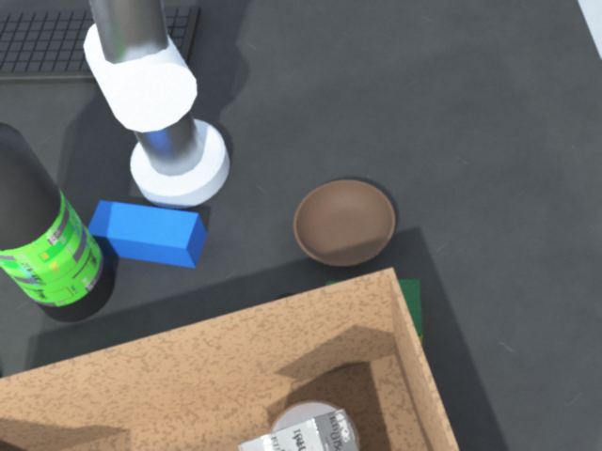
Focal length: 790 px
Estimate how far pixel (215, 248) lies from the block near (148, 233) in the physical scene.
Approximately 78 mm.
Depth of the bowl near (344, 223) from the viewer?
Approximately 867 mm.
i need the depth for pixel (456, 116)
Approximately 930 mm.
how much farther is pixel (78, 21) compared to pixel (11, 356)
Approximately 246 mm.
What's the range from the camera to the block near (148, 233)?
Approximately 847 mm.
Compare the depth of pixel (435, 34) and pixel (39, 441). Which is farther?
Pixel (435, 34).
